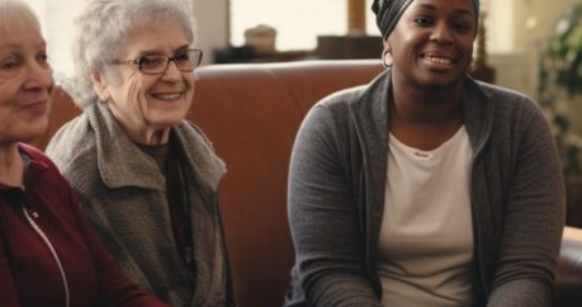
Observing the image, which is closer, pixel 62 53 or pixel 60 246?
pixel 60 246

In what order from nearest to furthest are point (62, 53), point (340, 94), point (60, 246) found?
point (60, 246) → point (340, 94) → point (62, 53)

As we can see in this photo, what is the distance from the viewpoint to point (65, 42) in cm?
522

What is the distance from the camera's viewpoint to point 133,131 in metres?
2.60

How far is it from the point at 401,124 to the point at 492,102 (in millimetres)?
188

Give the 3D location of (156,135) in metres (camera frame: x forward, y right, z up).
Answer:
(2.61, -0.24, 0.03)

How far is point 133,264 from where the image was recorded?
8.33ft

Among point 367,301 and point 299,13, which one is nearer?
point 367,301

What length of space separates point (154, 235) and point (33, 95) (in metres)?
0.41

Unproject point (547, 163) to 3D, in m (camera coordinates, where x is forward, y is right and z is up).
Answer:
(2.75, 0.50, -0.02)

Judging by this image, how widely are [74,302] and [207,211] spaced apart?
379 millimetres

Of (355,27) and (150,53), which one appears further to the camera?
(355,27)

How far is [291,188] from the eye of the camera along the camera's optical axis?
277cm

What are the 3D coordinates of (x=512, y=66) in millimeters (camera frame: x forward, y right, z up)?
(5938, 934, 367)

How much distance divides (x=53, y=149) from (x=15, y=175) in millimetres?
360

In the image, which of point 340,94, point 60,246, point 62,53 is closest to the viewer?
point 60,246

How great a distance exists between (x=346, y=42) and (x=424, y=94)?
2.03 m

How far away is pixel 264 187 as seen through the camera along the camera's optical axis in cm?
302

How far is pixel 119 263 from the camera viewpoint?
8.30 ft

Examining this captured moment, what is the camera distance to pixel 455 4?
2742 millimetres

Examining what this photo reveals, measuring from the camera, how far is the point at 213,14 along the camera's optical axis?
17.5 ft

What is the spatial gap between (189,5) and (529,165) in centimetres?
72

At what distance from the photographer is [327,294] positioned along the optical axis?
263 cm
